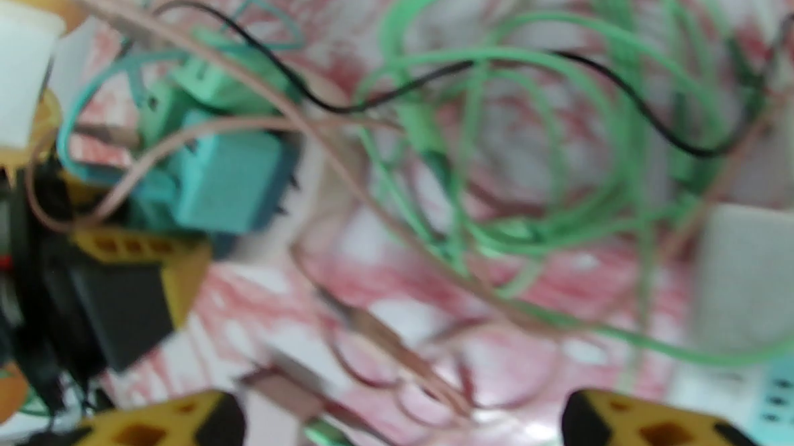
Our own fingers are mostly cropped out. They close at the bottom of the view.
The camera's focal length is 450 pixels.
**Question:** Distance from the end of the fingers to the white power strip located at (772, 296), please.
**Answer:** 11.4 centimetres

